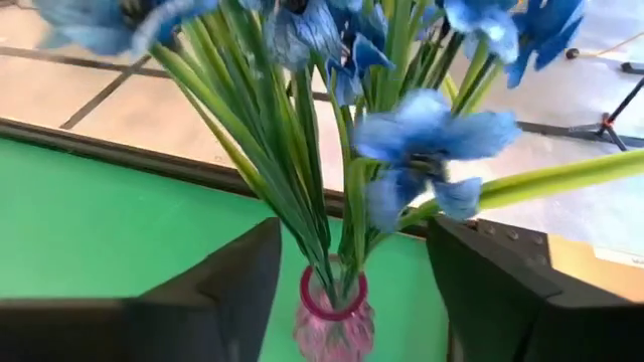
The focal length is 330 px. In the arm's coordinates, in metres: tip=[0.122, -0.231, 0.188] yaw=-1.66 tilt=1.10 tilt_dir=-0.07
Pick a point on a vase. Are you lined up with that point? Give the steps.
Vase: pixel (334, 331)
Spot straight below the gripper: (349, 315)
Gap right in the image ≈ -0.009 m
Gap up in the image ≈ 0.007 m, after correcting for the viewing angle (in raw pixels, the point is below the landing spot)
Image right, in the arm's axes = (cos(yaw), sin(yaw)) = (cos(-1.66), sin(-1.66)) = (-0.089, -0.996)
Image up, in the arm's axes = (-sin(yaw), cos(yaw)) = (0.996, -0.089)
Move = gap right · image right + gap up · image up = -0.009 · (-0.089, -0.996) + 0.007 · (0.996, -0.089) = (0.008, 0.008) m
Goal = tip + move = (0.122, -0.231) + (0.008, 0.008) = (0.130, -0.223) m
Distance to move = √(0.008² + 0.008²) = 0.011 m
Lined up (within 0.02 m)? 0.011 < 0.02, so yes
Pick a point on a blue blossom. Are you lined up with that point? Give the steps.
Blue blossom: pixel (415, 137)
Spot straight below the gripper: (349, 315)
Gap right in the image ≈ 0.015 m
Gap up in the image ≈ 0.007 m
Image right, in the arm's axes = (cos(yaw), sin(yaw)) = (cos(-1.66), sin(-1.66)) = (-0.089, -0.996)
Image up, in the arm's axes = (-sin(yaw), cos(yaw)) = (0.996, -0.089)
Move = gap right · image right + gap up · image up = 0.015 · (-0.089, -0.996) + 0.007 · (0.996, -0.089) = (0.006, -0.016) m
Goal = tip + move = (0.122, -0.231) + (0.006, -0.016) = (0.128, -0.247) m
Distance to move = √(0.006² + (-0.016)²) = 0.017 m
Lined up (within 0.02 m)? 0.017 < 0.02, so yes
